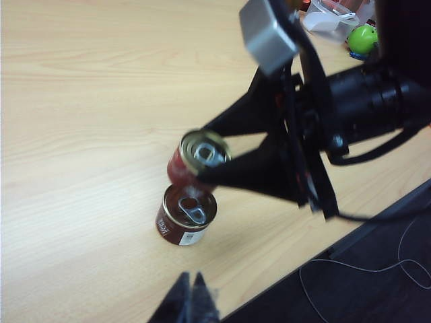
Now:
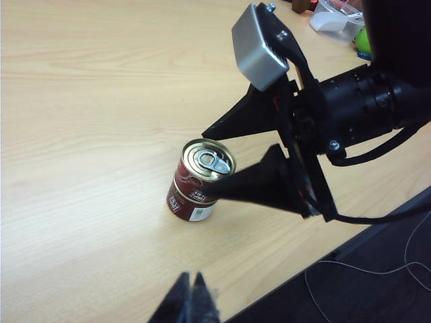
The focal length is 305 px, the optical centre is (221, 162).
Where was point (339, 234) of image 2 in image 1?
[332, 233]
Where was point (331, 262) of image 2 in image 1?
[326, 260]
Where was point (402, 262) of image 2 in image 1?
[396, 260]
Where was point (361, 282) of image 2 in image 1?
[356, 281]
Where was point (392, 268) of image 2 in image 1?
[386, 266]
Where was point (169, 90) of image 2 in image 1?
[163, 90]
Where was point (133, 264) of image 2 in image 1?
[127, 265]
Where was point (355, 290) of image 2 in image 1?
[349, 288]
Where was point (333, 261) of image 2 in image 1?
[327, 259]
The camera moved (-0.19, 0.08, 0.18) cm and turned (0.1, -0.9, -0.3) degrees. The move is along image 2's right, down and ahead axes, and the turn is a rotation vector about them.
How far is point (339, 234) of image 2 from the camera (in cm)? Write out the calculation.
In image 1: (332, 233)
Lens distortion: small
With the camera's turn undone = (332, 233) rotated by (-0.1, 0.9, 0.3) degrees = (337, 235)
Shift in x = 337 - 339 = -2 px, too small to triangulate
Depth: about 39.4 cm
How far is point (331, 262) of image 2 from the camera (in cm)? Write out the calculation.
In image 1: (326, 260)
Lens distortion: small
With the camera's turn undone = (326, 260) rotated by (-0.1, 0.9, 0.3) degrees = (331, 262)
Shift in x = 331 - 331 = 0 px, too small to triangulate
Depth: about 135.4 cm
